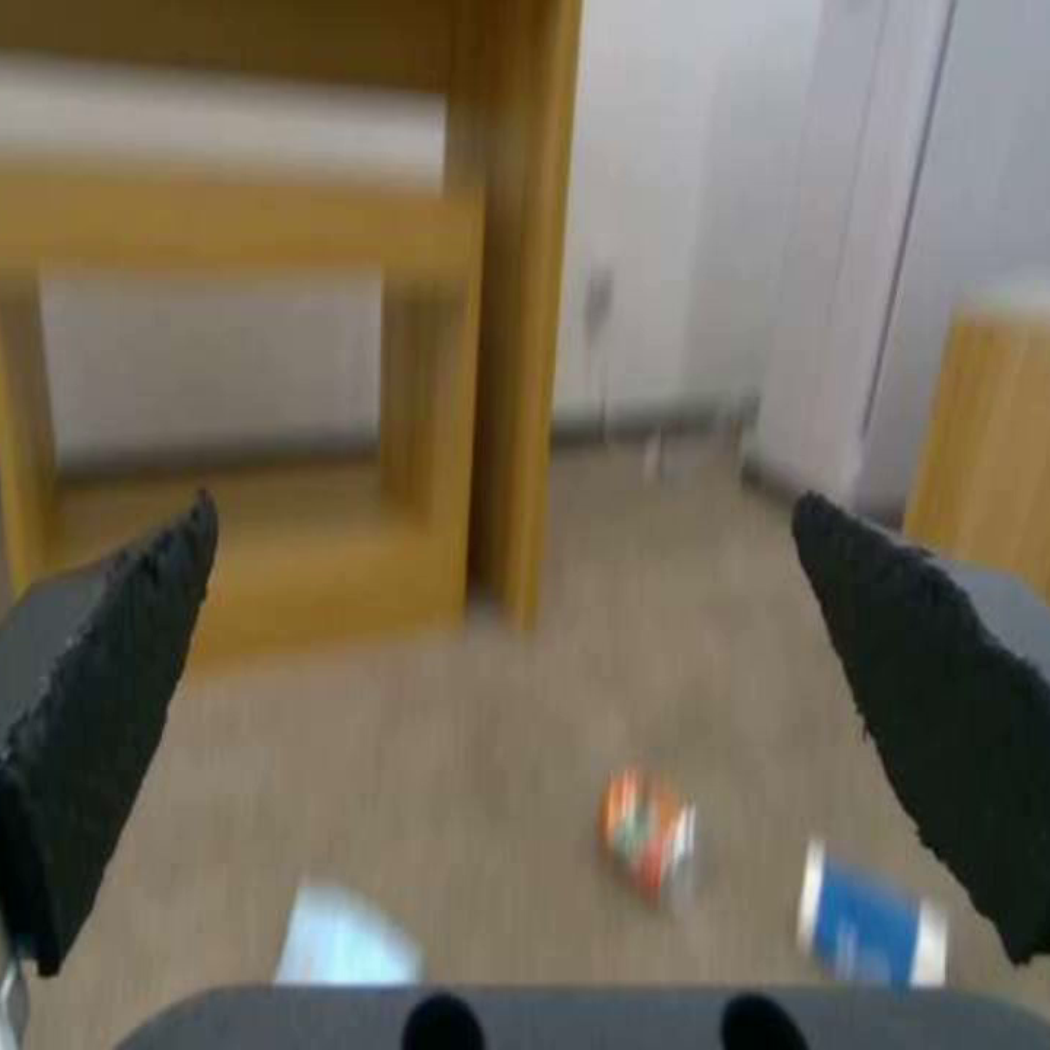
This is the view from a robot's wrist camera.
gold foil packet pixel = Not in frame.
orange can pixel = <648, 834>
